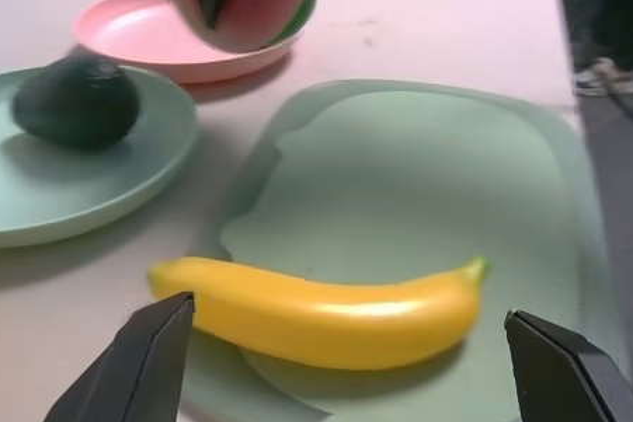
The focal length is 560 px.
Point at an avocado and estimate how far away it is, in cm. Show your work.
Location: (77, 104)
Edge pixels: (26, 81), (136, 121)
Size in pixels = sqrt((136 - 26)**2 + (121 - 81)**2) = 117 px
Real size ~ 6.9 cm
Distance from the camera = focal length * real size / size in pixels = 560 * 6.9 / 117 = 33.0 cm
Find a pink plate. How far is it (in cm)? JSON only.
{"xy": [138, 30], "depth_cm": 48.5}
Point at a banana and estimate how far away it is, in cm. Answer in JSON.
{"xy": [306, 321], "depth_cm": 21.3}
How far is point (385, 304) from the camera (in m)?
0.216
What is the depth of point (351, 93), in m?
0.417
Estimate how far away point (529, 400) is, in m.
0.113
